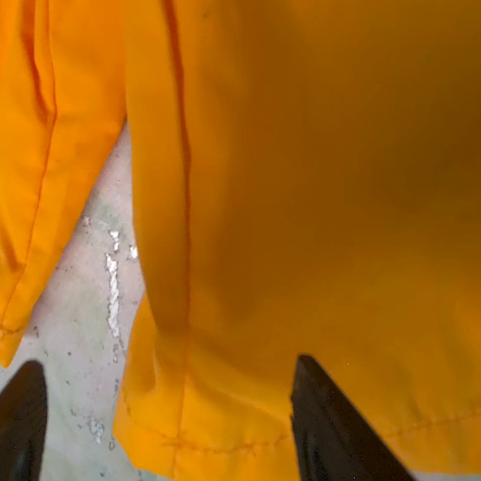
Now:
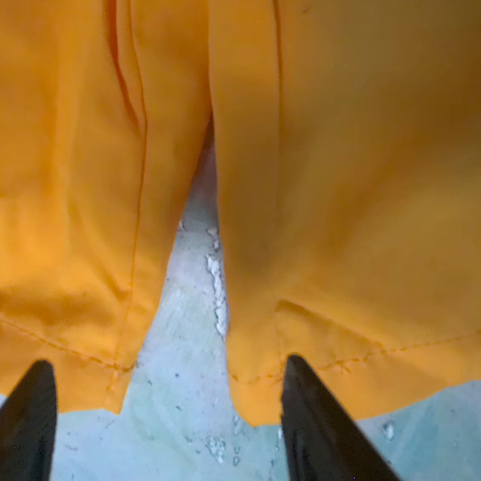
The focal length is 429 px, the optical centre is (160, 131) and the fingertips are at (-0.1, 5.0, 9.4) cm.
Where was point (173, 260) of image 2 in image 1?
[75, 250]
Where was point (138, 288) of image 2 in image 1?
[31, 262]
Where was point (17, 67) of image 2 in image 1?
out of view
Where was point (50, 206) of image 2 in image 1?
out of view
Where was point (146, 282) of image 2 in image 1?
[38, 259]
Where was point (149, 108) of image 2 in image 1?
[59, 102]
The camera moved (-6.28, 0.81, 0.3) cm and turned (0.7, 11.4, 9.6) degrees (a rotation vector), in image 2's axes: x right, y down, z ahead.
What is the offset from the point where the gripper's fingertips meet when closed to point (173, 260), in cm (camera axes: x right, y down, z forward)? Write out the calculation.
Match in image 1: (75, 250)
Lens distortion: small
Corrected for the turn = (75, 250) rotated by (-0.7, -11.4, -9.6) degrees = (5, 283)
Disparity in x = 5 - 173 = -168 px
Pixels from centre = 5 - 160 = -155 px
Depth = (focal length * move right - pixels from centre * move ahead) / disparity = (429 * (-6.28) - (-155) * 0.3) / (-168) = (-2694.12 - (-46.5)) / (-168) = -2647.62 / (-168) = 15.8 cm
Right of the camera ≈ 0.5 cm
Down from the camera ≈ 4.4 cm
From the fingertips = (right, down, depth) - fingertips = (0.5, 4.4, 15.8) - (-0.1, 5.0, 9.4) = (0.6, -0.6, 6.4) cm
Between the fingers? no
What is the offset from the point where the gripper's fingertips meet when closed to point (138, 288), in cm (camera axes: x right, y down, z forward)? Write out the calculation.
Match in image 1: (31, 262)
Lens distortion: small
Corrected for the turn = (31, 262) rotated by (-0.7, -11.4, -9.6) degrees = (-43, 307)
Disparity in x = -43 - 138 = -181 px
Pixels from centre = -43 - 160 = -203 px
Depth = (focal length * move right - pixels from centre * move ahead) / disparity = (429 * (-6.28) - (-203) * 0.3) / (-181) = (-2694.12 - (-60.9)) / (-181) = -2633.22 / (-181) = 14.5 cm
Right of the camera ≈ -0.7 cm
Down from the camera ≈ 5.0 cm
From the fingertips = (right, down, depth) - fingertips = (-0.7, 5.0, 14.5) - (-0.1, 5.0, 9.4) = (-0.6, 0.0, 5.1) cm
Between the fingers? no
